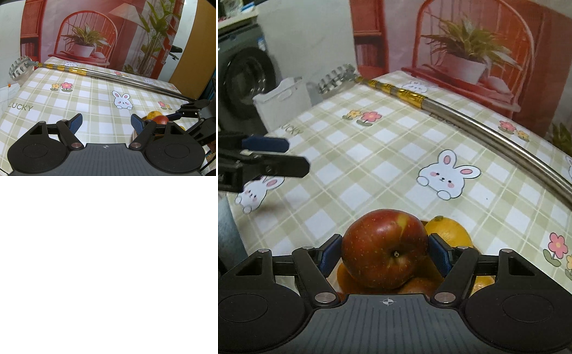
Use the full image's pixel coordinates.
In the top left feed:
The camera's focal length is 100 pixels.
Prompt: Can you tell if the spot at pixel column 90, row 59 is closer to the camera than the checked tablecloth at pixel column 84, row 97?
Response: nope

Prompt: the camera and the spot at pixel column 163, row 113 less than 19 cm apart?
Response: nope

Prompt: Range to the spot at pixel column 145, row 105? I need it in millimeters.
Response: 364 mm

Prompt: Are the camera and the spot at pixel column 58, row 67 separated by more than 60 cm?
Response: nope

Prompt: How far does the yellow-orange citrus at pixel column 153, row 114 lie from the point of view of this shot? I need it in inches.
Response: 9.4 in

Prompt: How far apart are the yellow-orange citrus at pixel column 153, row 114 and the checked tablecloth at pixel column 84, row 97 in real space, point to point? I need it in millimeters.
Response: 212 mm

